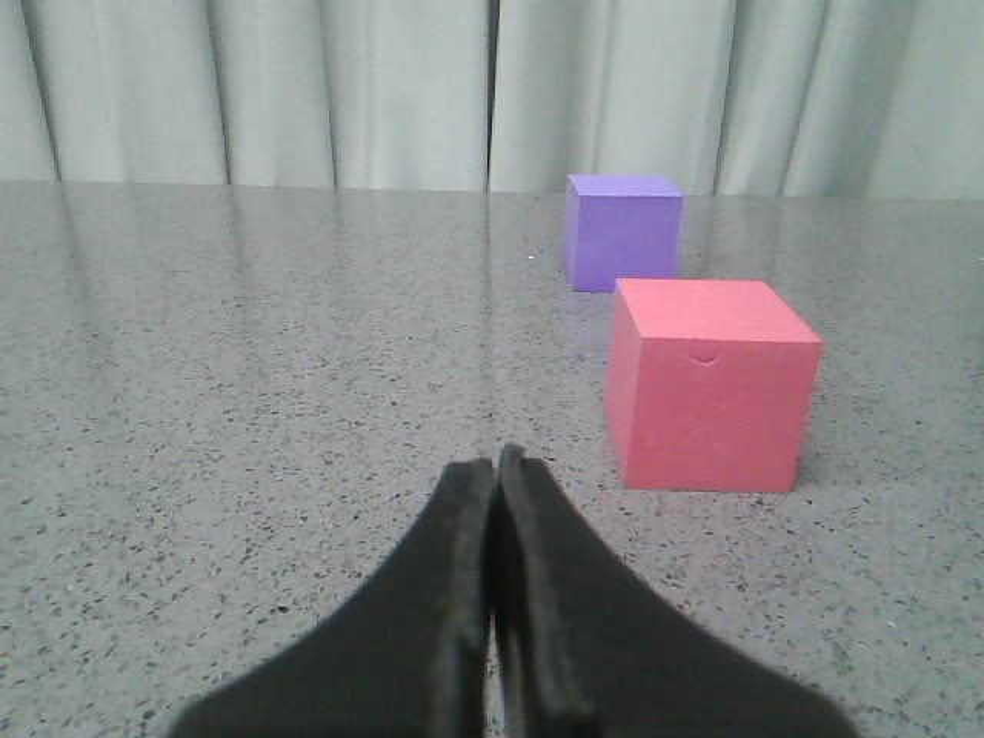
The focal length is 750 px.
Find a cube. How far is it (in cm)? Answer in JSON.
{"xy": [712, 360], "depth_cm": 25.0}
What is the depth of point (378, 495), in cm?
26.4
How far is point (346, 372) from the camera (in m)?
0.353
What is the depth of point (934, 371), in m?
0.367
